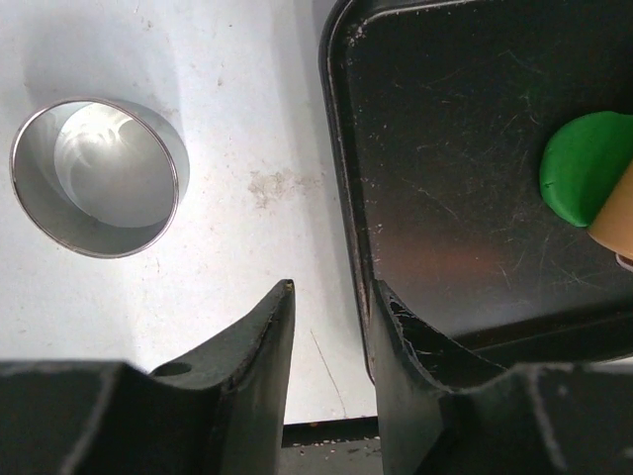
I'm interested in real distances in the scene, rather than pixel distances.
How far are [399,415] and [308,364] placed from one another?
0.694 feet

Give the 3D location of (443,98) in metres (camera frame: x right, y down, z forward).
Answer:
(0.068, -0.075, 0.225)

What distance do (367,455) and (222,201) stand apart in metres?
0.211

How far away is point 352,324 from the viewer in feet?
0.880

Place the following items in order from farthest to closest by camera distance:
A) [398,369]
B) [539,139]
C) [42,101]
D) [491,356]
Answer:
[491,356], [539,139], [42,101], [398,369]

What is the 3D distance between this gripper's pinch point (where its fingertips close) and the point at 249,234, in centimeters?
10.3

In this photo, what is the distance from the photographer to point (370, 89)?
0.722ft

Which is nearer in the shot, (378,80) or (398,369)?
(398,369)

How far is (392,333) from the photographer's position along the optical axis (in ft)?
0.312

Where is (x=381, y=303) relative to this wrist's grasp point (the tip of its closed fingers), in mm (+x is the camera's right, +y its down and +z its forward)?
(13, 0, -31)

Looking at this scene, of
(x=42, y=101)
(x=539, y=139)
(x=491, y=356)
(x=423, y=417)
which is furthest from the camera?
(x=491, y=356)

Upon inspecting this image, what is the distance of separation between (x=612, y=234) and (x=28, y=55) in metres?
0.308

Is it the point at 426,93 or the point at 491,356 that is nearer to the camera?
the point at 426,93

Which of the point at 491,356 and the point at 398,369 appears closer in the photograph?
the point at 398,369

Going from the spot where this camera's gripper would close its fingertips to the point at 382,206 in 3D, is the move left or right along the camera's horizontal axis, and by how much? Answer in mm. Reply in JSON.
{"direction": "right", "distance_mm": 33}

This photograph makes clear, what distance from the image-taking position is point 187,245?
240mm

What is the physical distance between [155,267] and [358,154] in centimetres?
12.9

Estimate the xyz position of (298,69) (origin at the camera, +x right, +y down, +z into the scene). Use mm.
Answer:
(-9, -84, 214)

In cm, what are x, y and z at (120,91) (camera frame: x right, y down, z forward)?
(-9.5, -7.1, 21.1)

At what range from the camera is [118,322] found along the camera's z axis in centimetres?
25.2

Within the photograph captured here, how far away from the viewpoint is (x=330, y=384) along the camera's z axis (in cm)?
28.3

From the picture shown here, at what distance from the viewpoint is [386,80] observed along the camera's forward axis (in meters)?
0.219

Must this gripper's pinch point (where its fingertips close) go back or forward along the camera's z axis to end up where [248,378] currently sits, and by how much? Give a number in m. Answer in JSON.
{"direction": "back", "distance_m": 0.081}

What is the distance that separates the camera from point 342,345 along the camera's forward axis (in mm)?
273

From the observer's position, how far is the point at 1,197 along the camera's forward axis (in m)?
0.223

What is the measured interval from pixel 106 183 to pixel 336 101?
0.414 feet

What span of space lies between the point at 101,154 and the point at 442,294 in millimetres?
209
